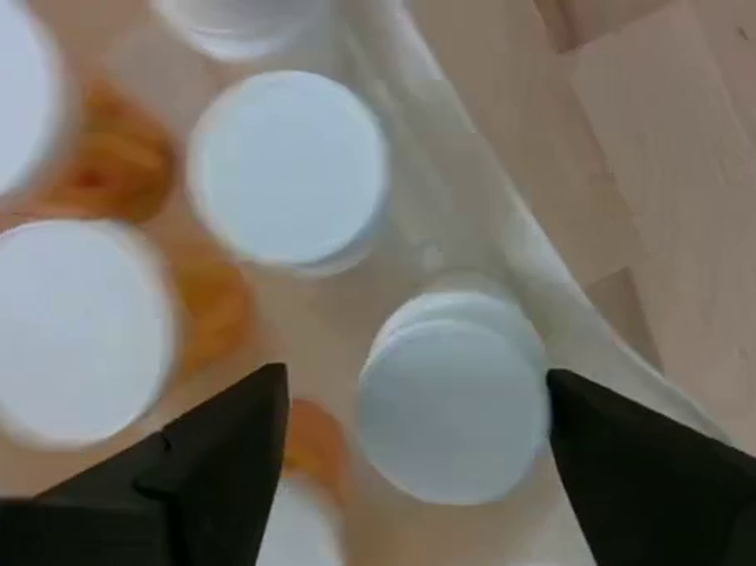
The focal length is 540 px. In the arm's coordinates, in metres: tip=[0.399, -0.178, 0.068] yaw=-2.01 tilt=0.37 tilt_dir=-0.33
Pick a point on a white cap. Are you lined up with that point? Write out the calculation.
White cap: at (60, 317)
Spot straight below the gripper: (425, 396)
Error right in the picture: about -0.075 m
Error up in the picture: about 0.016 m
Picture right, in the arm's axes = (cos(yaw), sin(yaw)) = (cos(-2.01), sin(-2.01)) = (-0.425, -0.905)
Picture up, in the arm's axes = (-sin(yaw), cos(yaw)) = (0.905, -0.425)
Move = error right * picture right + error up * picture up = -0.075 * (-0.425, -0.905) + 0.016 * (0.905, -0.425) = (0.046, 0.061) m
Goal = tip + move = (0.399, -0.178) + (0.046, 0.061) = (0.445, -0.117) m
Distance to move = sqrt(0.046^2 + 0.061^2) = 0.076 m
Lined up (within 0.02 m)? 0.076 >= 0.02, so no
